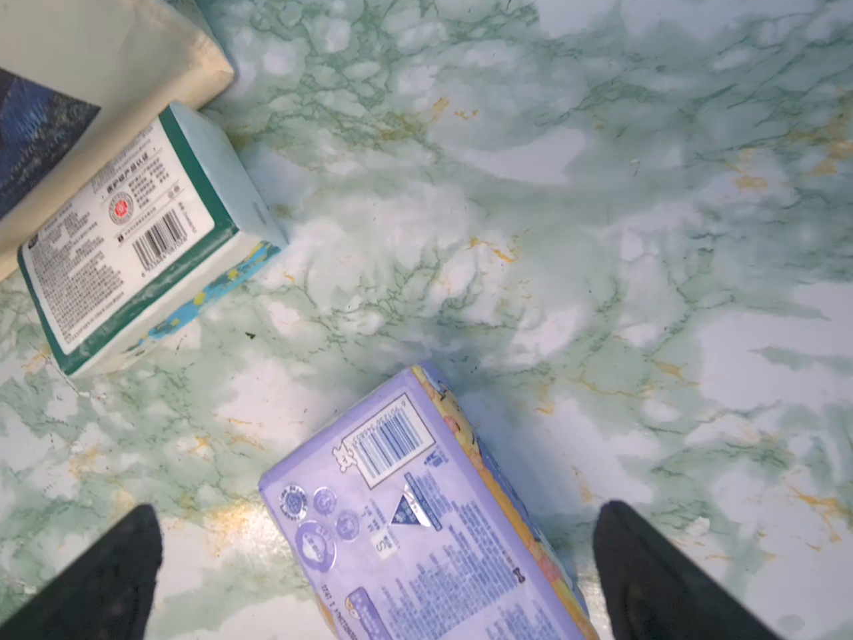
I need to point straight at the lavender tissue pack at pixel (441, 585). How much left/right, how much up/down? 31 mm to the right / 110 mm down
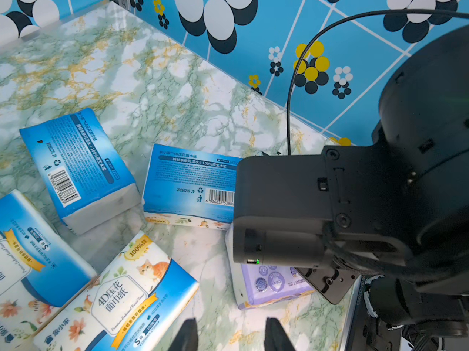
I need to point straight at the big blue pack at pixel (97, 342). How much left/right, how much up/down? 122 mm to the left / 137 mm down
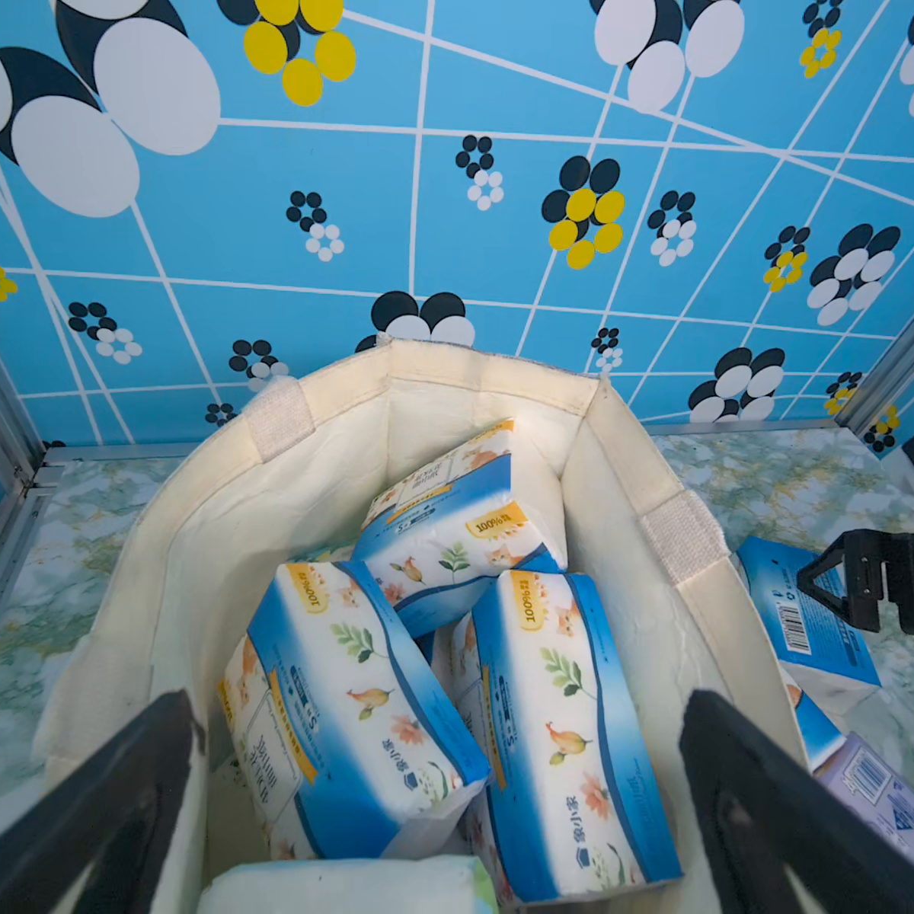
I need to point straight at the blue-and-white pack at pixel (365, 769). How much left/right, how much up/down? 26 mm to the left / 128 mm down
